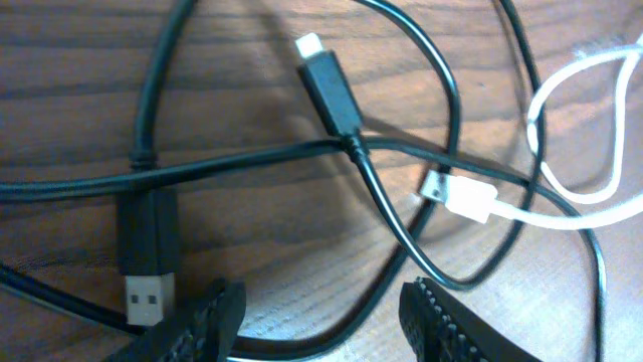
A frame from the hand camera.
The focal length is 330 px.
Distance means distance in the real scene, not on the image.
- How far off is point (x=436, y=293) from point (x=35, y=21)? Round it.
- ~5 in
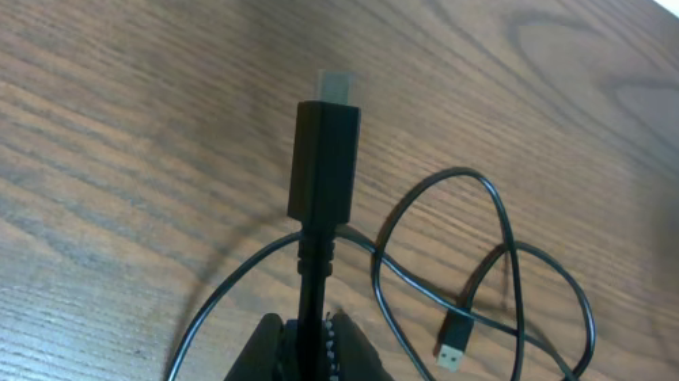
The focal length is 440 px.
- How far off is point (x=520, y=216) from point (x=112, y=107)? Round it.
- ~11 in
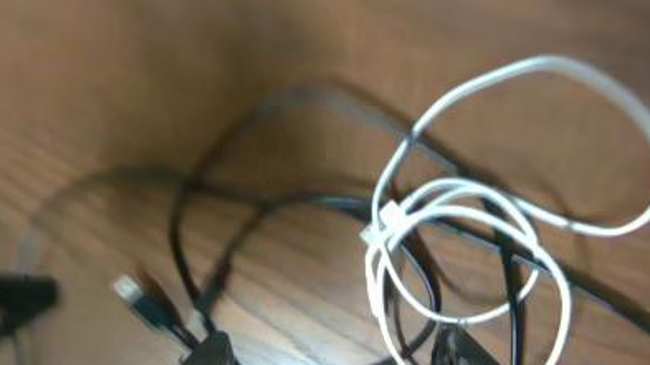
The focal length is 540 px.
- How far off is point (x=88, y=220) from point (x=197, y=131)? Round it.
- ~4 in
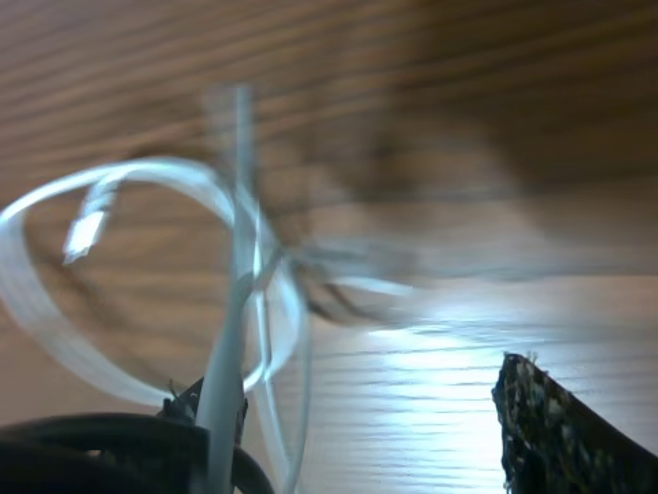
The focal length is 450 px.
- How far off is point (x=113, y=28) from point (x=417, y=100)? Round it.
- ~4 in
